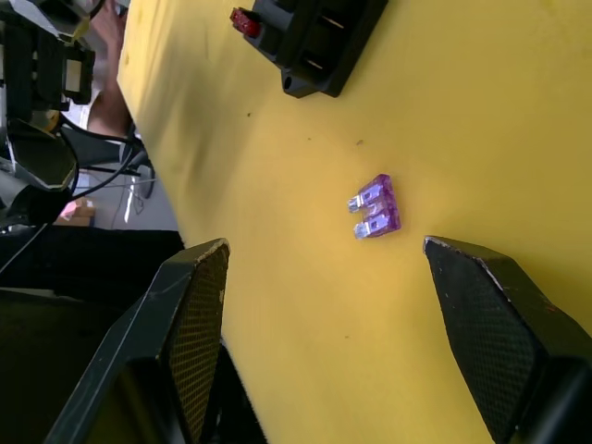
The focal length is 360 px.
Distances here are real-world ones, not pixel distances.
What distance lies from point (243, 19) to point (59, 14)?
9.2cm

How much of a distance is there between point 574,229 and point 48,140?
0.263m

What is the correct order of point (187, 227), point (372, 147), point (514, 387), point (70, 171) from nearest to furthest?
1. point (514, 387)
2. point (372, 147)
3. point (70, 171)
4. point (187, 227)

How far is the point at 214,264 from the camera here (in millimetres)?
90

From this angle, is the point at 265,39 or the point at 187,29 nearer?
the point at 265,39

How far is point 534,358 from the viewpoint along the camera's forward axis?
5.9cm

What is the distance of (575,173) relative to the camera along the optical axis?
3.20 inches

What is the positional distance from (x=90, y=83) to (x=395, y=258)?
0.725 feet

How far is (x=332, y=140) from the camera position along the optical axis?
15.1 cm

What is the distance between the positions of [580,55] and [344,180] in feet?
0.260

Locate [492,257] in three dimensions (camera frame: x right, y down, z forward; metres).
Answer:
(0.043, 0.008, 0.078)

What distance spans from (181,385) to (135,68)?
0.504 m

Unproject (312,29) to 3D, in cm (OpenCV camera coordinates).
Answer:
(0.6, -6.9, 13.0)

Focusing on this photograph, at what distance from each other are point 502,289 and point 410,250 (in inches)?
1.87

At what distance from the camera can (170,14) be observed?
35.6 cm

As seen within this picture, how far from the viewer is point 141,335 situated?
0.061m

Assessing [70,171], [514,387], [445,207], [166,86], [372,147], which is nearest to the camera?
[514,387]

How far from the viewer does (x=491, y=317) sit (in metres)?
0.070

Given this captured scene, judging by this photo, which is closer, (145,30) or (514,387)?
(514,387)

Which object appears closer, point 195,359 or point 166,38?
point 195,359

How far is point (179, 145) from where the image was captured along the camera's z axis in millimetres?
300

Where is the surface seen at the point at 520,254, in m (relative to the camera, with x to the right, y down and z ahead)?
(0.054, 0.009, 0.086)

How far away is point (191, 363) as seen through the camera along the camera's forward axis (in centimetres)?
6.8
